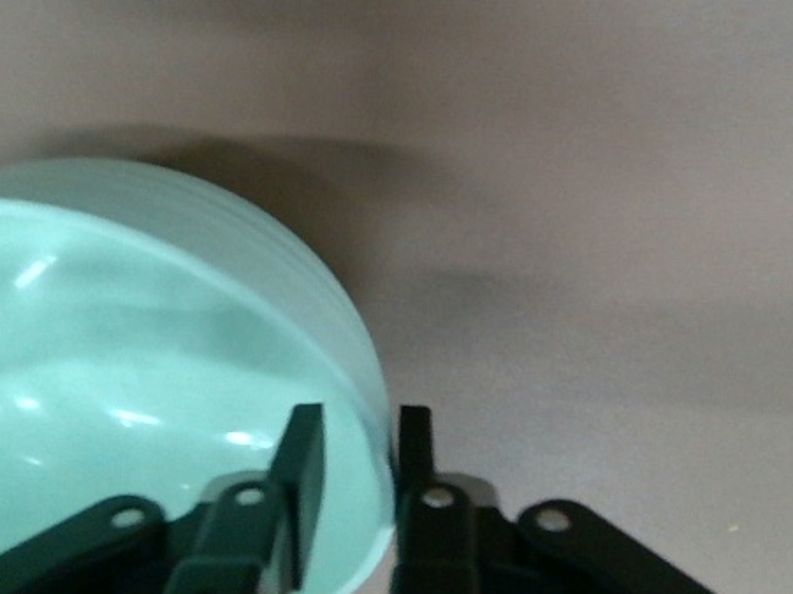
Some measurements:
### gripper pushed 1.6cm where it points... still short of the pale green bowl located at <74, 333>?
yes

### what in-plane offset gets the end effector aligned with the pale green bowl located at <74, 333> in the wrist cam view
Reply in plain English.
Adjust 8.5cm left and 1.8cm up.

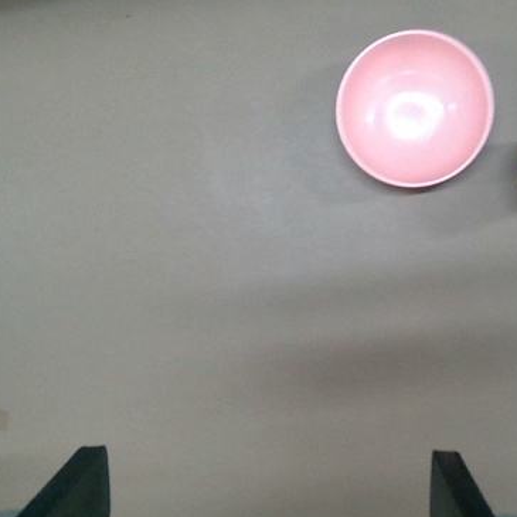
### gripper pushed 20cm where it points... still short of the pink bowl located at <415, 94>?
yes

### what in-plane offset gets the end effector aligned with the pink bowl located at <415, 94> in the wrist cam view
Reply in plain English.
Adjust 11.3cm right and 17.6cm up.

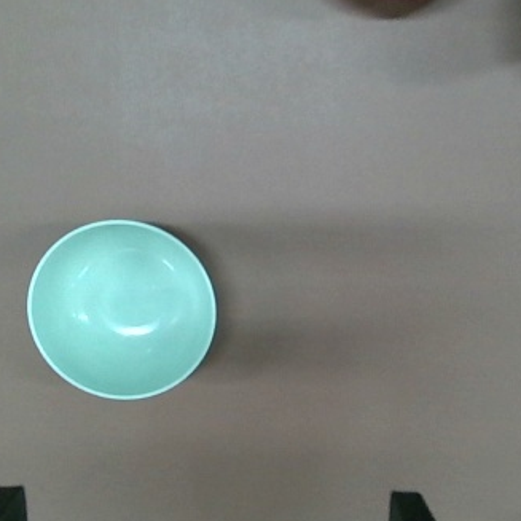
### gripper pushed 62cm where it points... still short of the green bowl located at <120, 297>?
no

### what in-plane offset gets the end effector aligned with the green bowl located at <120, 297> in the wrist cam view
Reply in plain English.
Adjust 9.2cm left and 0.8cm up.

